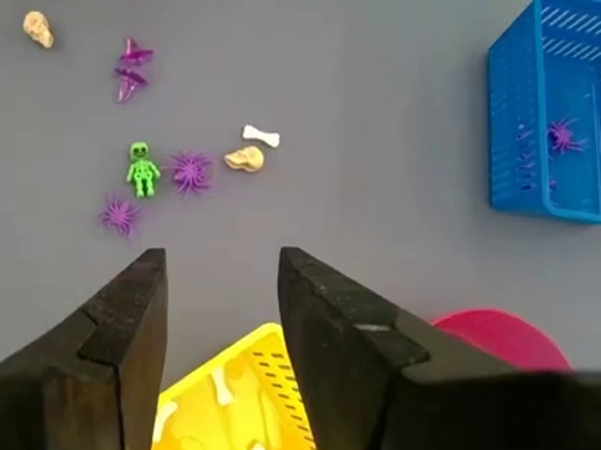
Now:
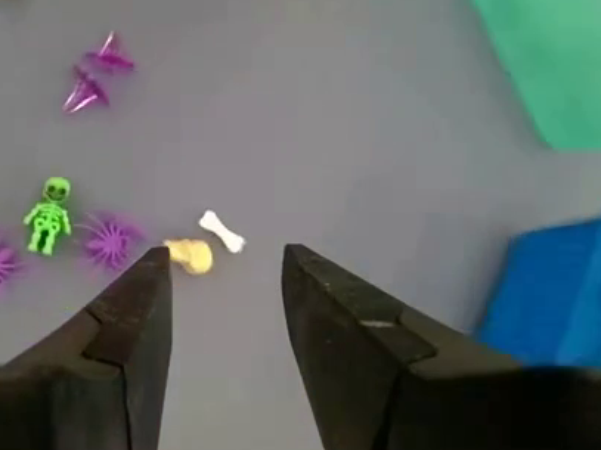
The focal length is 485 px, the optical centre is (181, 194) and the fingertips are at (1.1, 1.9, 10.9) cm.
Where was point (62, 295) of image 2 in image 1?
[173, 218]
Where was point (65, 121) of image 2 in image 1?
[124, 107]
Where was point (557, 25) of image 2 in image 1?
out of view
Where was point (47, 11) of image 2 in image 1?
[81, 43]
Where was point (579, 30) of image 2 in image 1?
out of view
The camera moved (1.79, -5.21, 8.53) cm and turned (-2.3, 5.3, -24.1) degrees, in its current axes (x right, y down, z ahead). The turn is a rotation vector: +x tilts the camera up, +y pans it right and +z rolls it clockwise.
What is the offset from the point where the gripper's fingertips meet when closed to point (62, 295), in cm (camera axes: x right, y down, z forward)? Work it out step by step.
Same point in image 1: (173, 218)
Lens distortion: small
Corrected for the turn = (173, 218) rotated by (2.3, -5.3, 24.1) degrees = (124, 184)
Parallax in y = 184 - 295 = -111 px
Pixels from centre = 184 - 194 = -10 px
Depth = (focal length × move down - pixels from centre × move ahead) / parallax = (485 × (-5.21) - (-10) × 8.53) / (-111) = (-2526.85 - (-85.3)) / (-111) = -2441.55 / (-111) = 22.0 cm
Right of the camera = (x - centre x) × depth / focal length = (62 - 181) × 22.0 / 485 = -5.4 cm
Down from the camera = (y - centre y) × depth / focal length = (295 - 194) × 22.0 / 485 = 4.6 cm
Offset = (right, down, depth) - fingertips = (-5.4, 4.6, 22.0) - (1.1, 1.9, 10.9) = (-6.5, 2.7, 11.1) cm
Is that point where the fingertips would close? no
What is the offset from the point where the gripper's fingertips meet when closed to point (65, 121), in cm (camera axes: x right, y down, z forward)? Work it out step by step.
Same point in image 1: (124, 107)
Lens distortion: small
Corrected for the turn = (124, 107) rotated by (2.3, -5.3, 24.1) degrees = (124, 61)
Parallax in y = 61 - 121 = -60 px
Pixels from centre = 61 - 194 = -133 px
Depth = (focal length × move down - pixels from centre × move ahead) / parallax = (485 × (-5.21) - (-133) × 8.53) / (-60) = (-2526.85 - (-1134.49)) / (-60) = -1392.36 / (-60) = 23.2 cm
Right of the camera = (x - centre x) × depth / focal length = (65 - 181) × 23.2 / 485 = -5.5 cm
Down from the camera = (y - centre y) × depth / focal length = (121 - 194) × 23.2 / 485 = -3.5 cm
Offset = (right, down, depth) - fingertips = (-5.5, -3.5, 23.2) - (1.1, 1.9, 10.9) = (-6.6, -5.4, 12.3) cm
Is that point where the fingertips would close? no
